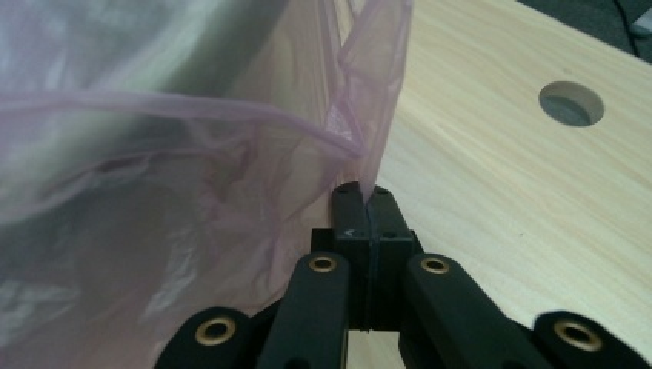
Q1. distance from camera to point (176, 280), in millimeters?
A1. Around 216 mm.

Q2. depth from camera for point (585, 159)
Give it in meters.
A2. Around 0.251 m.

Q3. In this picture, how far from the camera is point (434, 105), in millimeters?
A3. Around 286 mm.

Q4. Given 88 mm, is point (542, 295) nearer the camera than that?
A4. No.

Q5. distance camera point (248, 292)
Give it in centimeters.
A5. Around 21.1 cm.

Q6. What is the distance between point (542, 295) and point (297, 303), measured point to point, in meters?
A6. Around 0.213 m.

